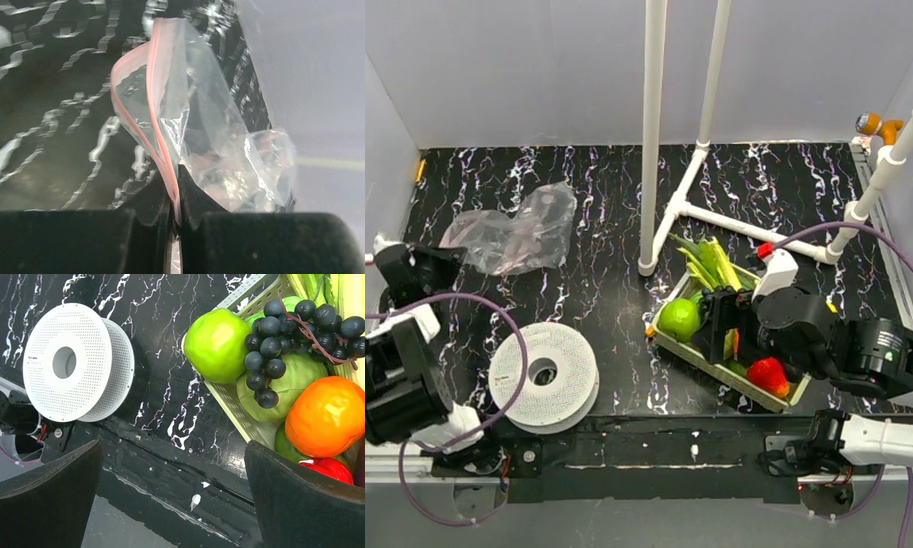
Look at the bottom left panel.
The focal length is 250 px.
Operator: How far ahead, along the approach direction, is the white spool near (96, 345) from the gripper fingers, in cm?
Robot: 25.0 centimeters in the pointing direction.
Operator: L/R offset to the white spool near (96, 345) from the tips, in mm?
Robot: Probably 120 millimeters left.
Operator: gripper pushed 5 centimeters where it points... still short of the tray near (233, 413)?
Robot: yes
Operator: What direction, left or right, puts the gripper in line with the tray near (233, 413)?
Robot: I'm going with right.
